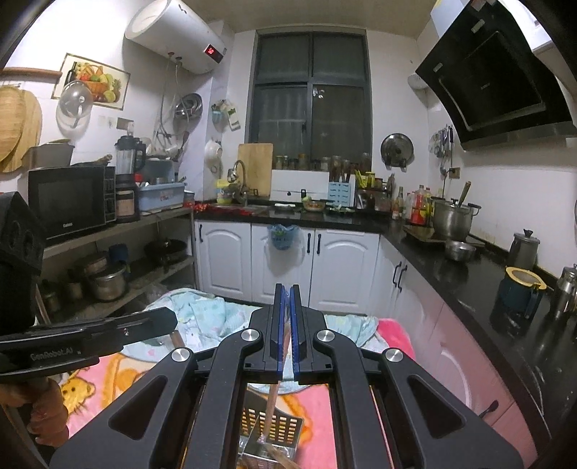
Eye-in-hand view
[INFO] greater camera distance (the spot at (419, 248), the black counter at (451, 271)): The spot at (419, 248)
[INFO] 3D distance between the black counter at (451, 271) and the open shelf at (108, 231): 1.33 m
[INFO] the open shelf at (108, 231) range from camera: 0.74 m
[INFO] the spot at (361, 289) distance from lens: 1.38 m
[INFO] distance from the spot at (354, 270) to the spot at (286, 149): 1.23 m
